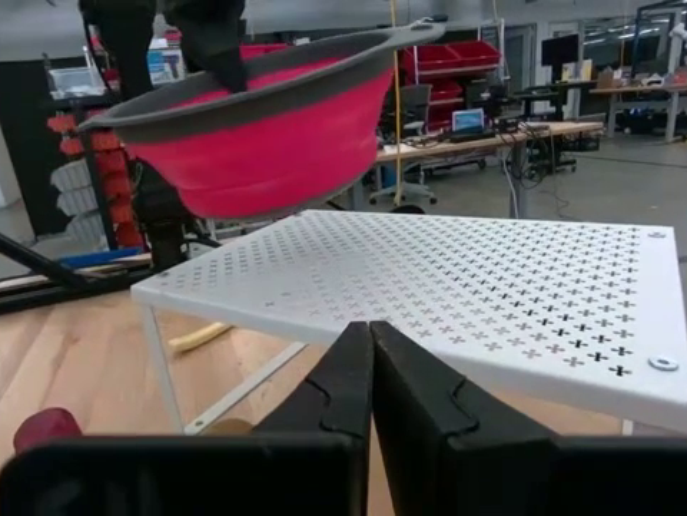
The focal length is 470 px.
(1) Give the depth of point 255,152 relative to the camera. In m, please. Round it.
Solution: 0.25
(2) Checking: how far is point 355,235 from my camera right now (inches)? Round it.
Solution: 15
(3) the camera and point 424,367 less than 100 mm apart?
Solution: yep
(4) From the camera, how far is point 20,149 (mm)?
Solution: 3363
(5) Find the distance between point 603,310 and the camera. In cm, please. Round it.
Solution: 23
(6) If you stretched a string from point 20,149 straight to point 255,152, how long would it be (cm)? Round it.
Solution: 401
